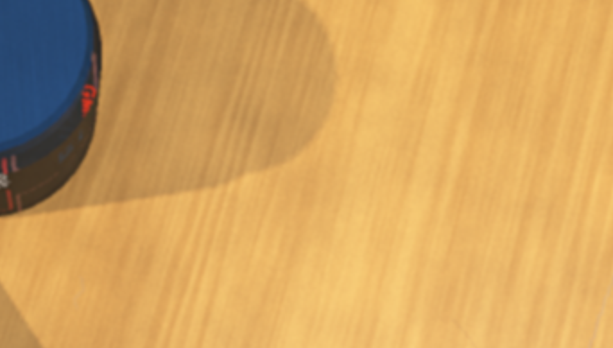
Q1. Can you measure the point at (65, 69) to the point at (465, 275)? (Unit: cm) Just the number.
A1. 17.5

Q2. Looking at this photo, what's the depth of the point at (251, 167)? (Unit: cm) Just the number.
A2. 54.0

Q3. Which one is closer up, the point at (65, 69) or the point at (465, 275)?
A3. point at (65, 69)

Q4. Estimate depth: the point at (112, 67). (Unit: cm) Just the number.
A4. 53.9

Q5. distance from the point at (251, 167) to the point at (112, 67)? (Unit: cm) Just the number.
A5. 6.1

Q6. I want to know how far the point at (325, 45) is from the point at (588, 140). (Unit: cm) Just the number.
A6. 9.9

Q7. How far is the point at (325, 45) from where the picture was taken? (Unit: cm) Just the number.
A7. 55.3

